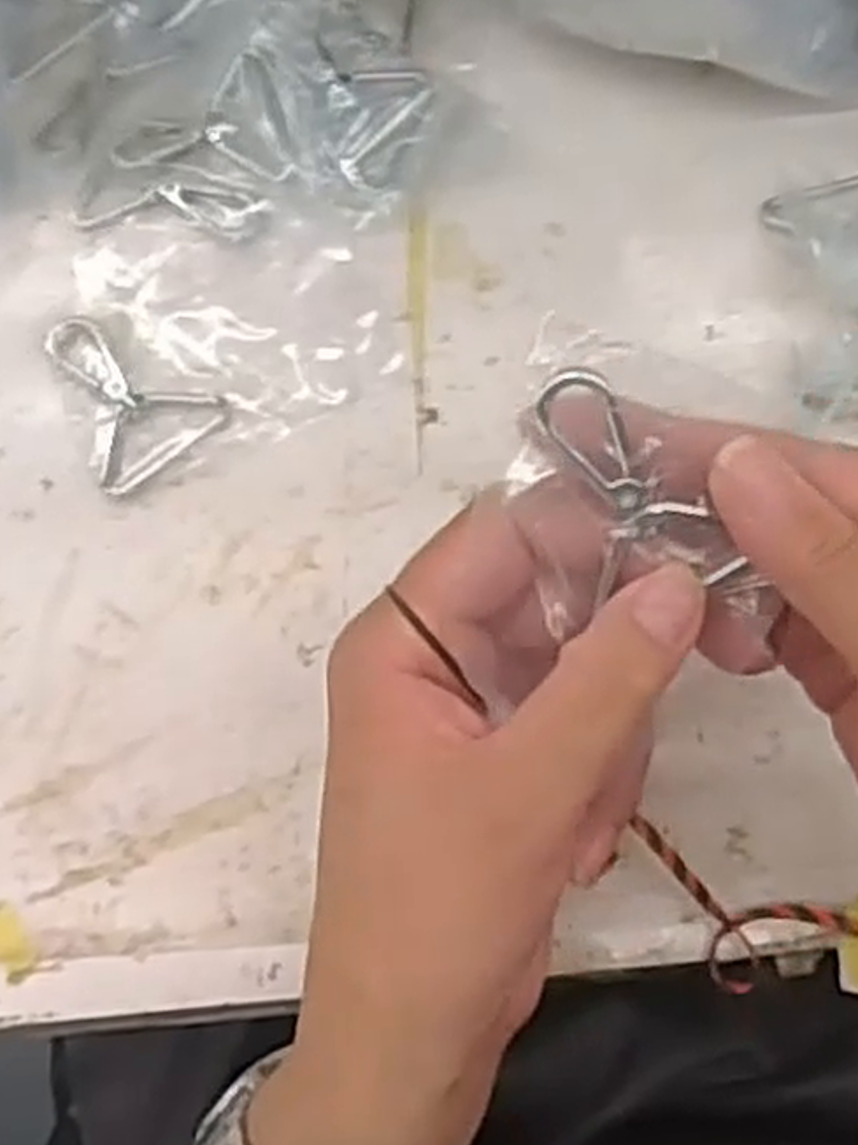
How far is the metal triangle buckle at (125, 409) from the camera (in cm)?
42.6
